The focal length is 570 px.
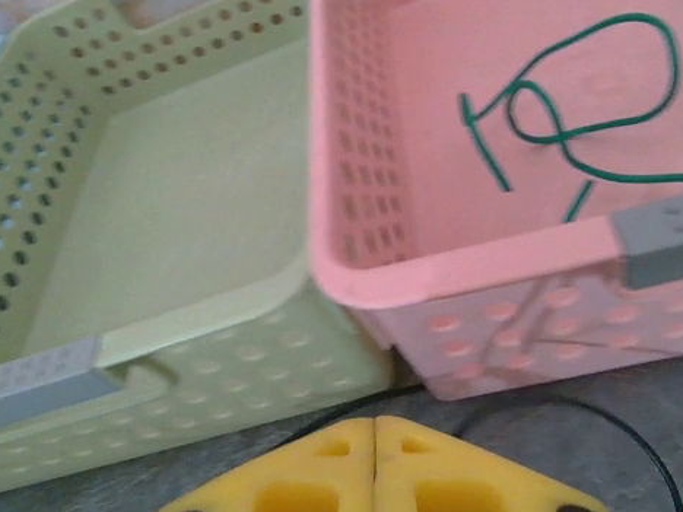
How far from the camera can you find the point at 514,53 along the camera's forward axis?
0.928 feet

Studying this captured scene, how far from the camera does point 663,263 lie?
10.6cm

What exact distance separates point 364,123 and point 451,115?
81 mm

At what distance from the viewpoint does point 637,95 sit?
0.23 meters

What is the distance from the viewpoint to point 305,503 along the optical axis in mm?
75

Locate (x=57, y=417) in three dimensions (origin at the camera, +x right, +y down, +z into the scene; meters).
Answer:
(-0.089, 0.051, 0.187)

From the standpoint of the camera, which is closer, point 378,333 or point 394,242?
point 378,333

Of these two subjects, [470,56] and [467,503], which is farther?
[470,56]

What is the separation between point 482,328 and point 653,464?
6.7cm

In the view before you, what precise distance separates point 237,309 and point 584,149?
16.3 centimetres

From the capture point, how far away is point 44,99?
369 mm

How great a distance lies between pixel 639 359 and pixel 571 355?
23 millimetres

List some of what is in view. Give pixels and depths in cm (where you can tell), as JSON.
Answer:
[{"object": "yellow-green basket", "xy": [194, 379], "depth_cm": 18.0}, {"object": "black strand", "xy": [661, 467]}, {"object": "green cable", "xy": [632, 19]}]

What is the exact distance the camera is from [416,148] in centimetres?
26.9

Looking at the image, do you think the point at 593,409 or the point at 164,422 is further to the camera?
the point at 164,422

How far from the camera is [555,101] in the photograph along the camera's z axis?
0.25m

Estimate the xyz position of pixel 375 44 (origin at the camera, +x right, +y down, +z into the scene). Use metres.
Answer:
(0.018, -0.109, 0.288)

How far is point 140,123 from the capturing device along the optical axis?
39.7cm
